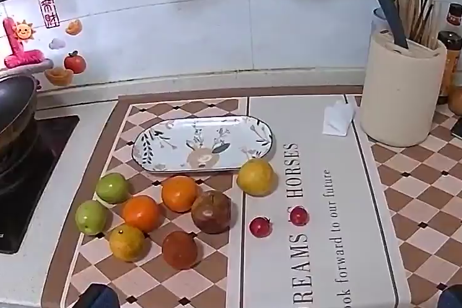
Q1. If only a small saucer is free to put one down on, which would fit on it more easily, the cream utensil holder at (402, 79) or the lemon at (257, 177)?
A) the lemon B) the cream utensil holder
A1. A) the lemon

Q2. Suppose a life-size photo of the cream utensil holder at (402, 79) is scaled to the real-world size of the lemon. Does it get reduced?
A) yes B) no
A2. A) yes

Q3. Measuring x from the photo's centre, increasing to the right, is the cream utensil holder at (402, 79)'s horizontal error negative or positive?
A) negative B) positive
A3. B) positive

